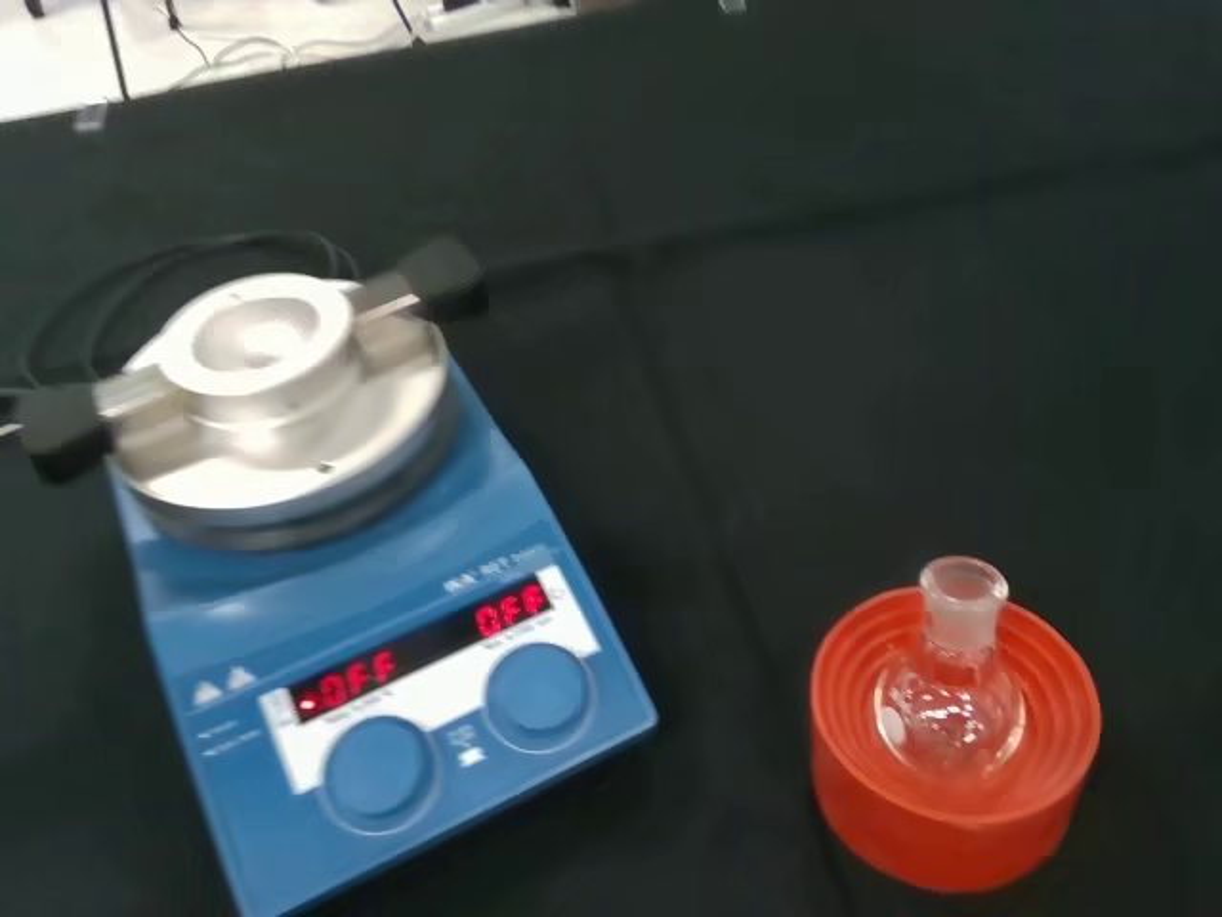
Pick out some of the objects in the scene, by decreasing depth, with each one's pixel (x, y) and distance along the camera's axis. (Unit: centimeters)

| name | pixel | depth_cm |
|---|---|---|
| blue hotplate stirrer | [375, 635] | 44.3 |
| glass round-bottom flask | [948, 707] | 39.1 |
| red flask stand | [907, 826] | 37.8 |

